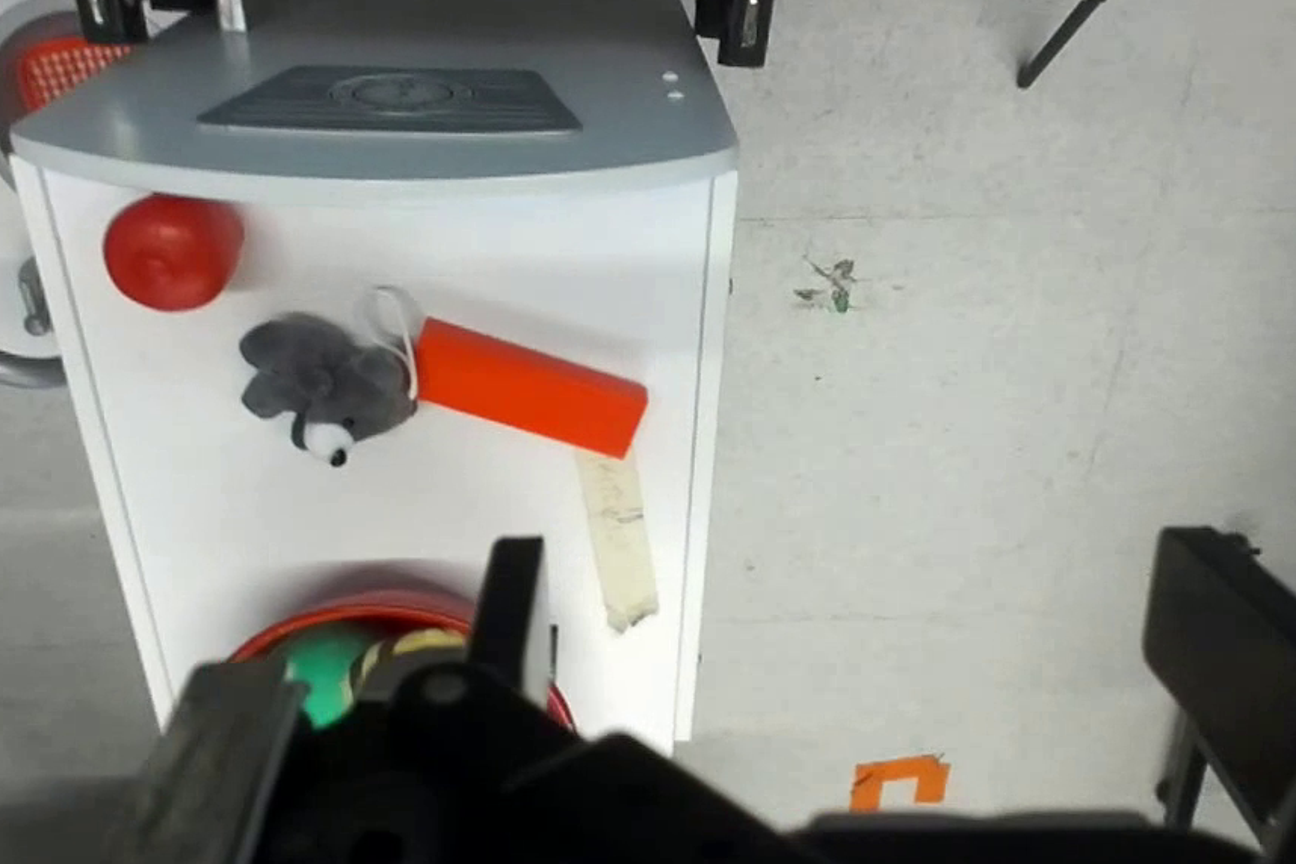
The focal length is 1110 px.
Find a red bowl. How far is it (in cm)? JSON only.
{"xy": [355, 607], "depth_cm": 43.4}
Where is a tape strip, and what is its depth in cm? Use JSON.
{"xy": [617, 541], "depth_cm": 47.9}
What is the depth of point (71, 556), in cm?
144.3
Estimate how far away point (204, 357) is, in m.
0.430
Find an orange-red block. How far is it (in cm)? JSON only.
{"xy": [530, 384], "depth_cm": 42.4}
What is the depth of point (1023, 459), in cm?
143.3
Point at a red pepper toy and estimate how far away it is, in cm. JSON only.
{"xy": [174, 254], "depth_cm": 36.3}
